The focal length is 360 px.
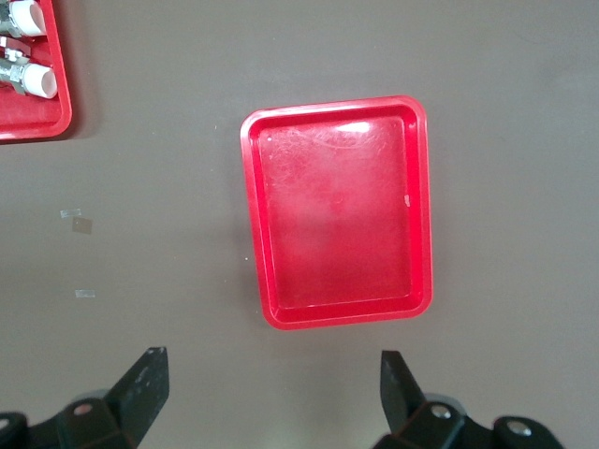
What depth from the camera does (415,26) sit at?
1.686 feet

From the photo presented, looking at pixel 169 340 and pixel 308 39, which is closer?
pixel 308 39

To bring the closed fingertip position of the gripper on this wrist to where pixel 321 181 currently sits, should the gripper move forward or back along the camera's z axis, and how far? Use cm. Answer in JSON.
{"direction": "forward", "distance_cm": 39.0}

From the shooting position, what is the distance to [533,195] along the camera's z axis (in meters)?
0.562

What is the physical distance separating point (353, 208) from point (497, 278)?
266 mm

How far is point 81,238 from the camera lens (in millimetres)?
566

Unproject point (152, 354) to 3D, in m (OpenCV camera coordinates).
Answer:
(-0.059, 0.050, 0.141)

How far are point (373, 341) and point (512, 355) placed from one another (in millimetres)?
241

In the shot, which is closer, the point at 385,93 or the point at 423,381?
the point at 385,93

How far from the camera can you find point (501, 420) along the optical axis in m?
0.100

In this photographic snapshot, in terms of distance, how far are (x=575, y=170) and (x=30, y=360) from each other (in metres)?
0.935

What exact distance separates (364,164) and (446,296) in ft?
0.845

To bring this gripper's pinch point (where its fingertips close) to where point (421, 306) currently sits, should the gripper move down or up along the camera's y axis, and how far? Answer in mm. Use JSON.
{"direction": "down", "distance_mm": 66}

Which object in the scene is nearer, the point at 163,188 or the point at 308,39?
the point at 308,39

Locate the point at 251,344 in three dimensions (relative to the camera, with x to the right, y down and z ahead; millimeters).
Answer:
(-84, 198, 604)

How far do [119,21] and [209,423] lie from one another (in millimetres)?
654

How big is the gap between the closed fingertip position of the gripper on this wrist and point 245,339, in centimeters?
46.4

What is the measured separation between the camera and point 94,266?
0.575 metres

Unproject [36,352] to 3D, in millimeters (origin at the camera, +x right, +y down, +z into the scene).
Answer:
(-444, 212, 601)

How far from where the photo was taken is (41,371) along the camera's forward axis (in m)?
0.608

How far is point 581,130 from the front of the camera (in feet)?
1.784

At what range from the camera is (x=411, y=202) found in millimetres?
558

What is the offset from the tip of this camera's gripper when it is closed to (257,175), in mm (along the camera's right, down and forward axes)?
(-54, -134, 370)

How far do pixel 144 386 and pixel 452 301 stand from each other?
560 millimetres

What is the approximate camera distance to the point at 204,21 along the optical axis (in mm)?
509
